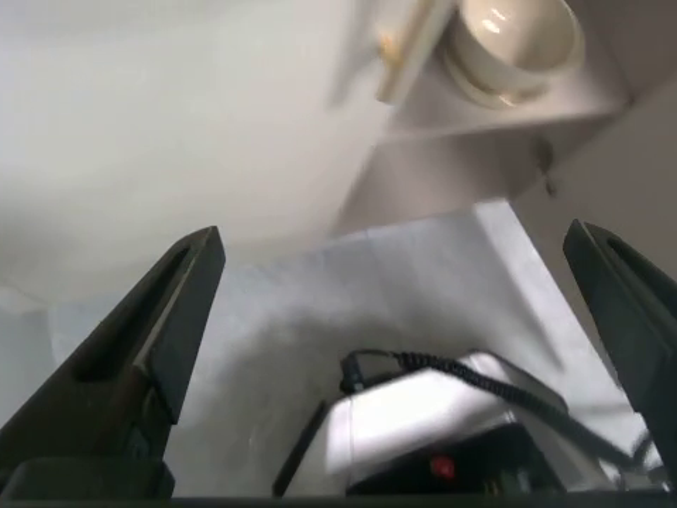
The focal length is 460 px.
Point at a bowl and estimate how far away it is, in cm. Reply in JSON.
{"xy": [512, 47], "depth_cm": 52.0}
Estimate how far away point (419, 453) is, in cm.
56.0
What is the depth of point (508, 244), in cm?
93.4
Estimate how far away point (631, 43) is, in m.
0.547
